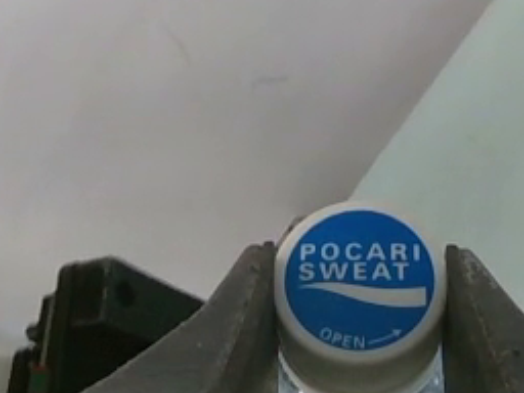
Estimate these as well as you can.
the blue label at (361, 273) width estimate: 2.4 cm
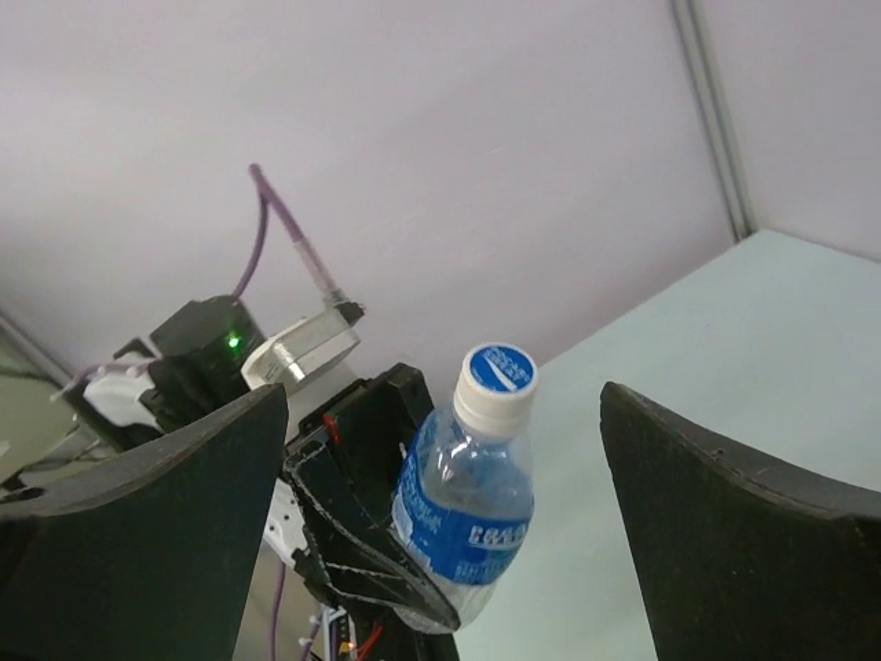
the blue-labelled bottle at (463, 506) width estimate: 6.1 cm
